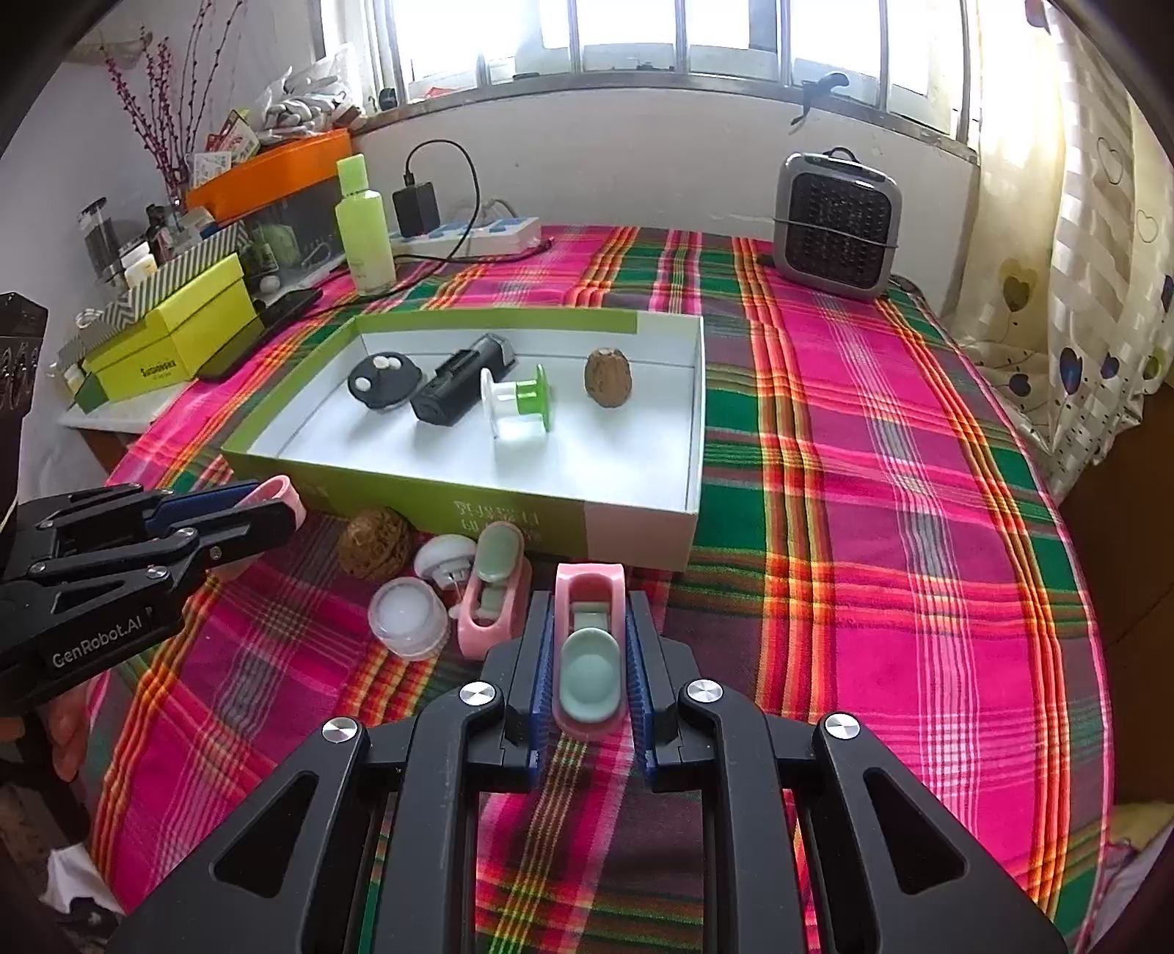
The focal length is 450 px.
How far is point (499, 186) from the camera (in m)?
0.543
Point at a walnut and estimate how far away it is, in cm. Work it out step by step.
Position in the image: (609, 376)
Edge pixels: (608, 348), (608, 407)
Apparent size = 407 - 348 = 59 px
Physical size ≈ 3.0 cm
Distance = focal length · physical size / apparent size = 450 · 3.0 / 59 = 22.9 cm
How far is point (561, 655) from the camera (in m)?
0.101
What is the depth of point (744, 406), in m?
0.236
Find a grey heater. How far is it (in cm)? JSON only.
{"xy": [837, 210], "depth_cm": 28.9}
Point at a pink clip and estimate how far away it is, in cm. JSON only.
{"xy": [577, 581], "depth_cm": 11.4}
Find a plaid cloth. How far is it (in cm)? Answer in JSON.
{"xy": [882, 564], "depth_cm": 16.1}
